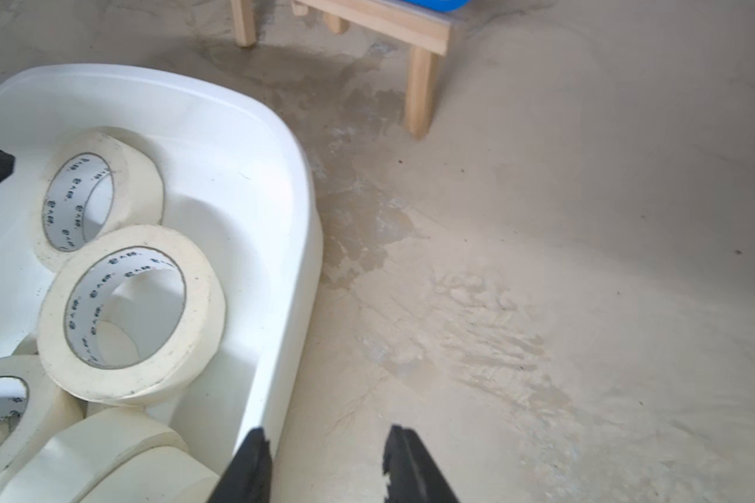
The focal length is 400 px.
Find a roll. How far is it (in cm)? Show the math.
Location: (107, 378)
Edges: (129, 403), (133, 226)
Span in the image = sqrt((133 - 129)^2 + (403 - 226)^2) = 177 px
Actual span ≈ 11.6 cm
Depth = focal length * actual span / span in the image = 400 * 11.6 / 177 = 26.2 cm
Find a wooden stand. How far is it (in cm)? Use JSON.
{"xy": [346, 4], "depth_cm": 22.7}
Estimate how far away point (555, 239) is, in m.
0.243
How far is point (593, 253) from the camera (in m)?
0.234
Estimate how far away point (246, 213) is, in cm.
32.1
